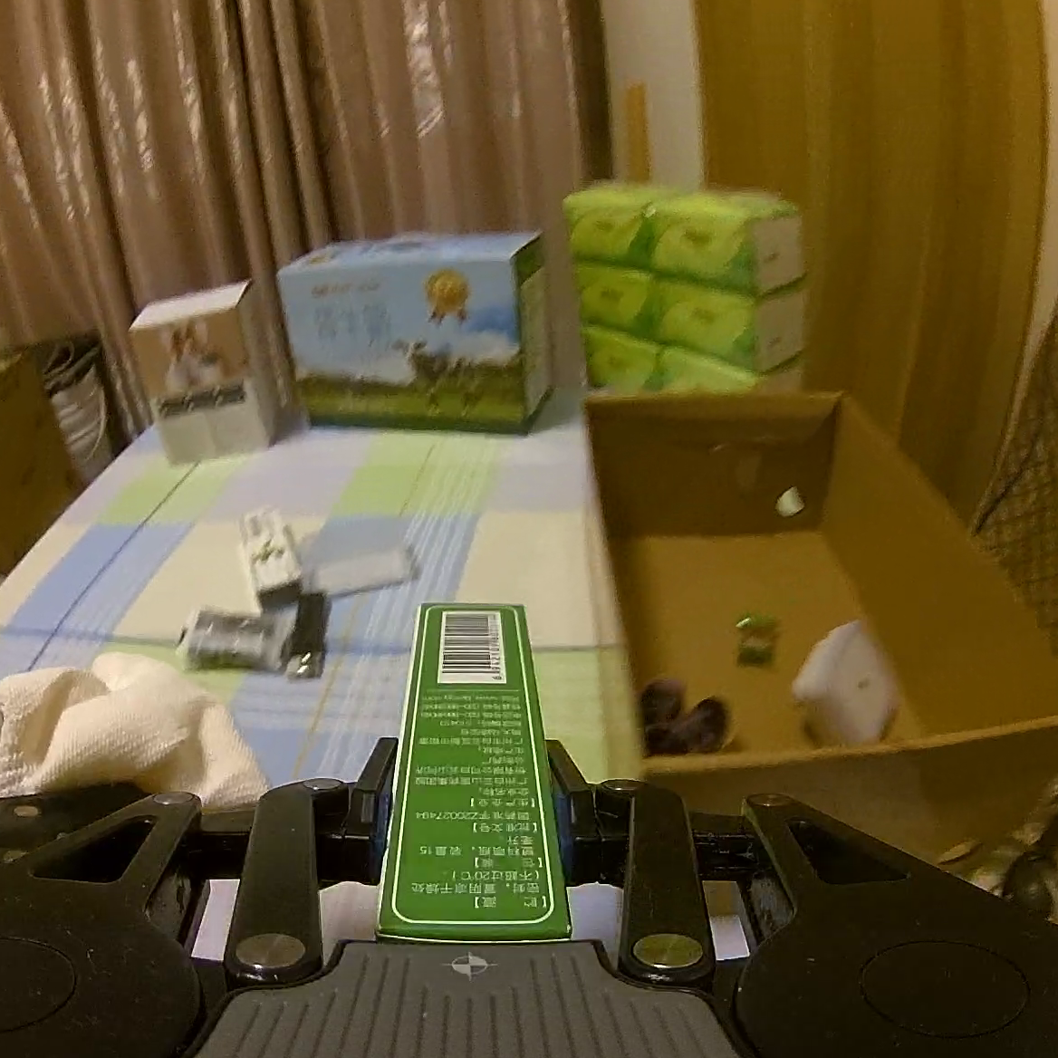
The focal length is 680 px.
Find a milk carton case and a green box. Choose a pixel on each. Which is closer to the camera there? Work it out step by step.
Milk carton case: pixel (427, 331), depth ≈ 67.2 cm
Green box: pixel (472, 860), depth ≈ 9.2 cm
Comparison: 9.2 < 67.2
Closer to the camera: green box
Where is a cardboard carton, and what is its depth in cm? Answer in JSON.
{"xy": [694, 475], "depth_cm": 50.6}
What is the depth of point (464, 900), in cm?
8.5
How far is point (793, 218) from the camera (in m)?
0.524
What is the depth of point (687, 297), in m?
0.619
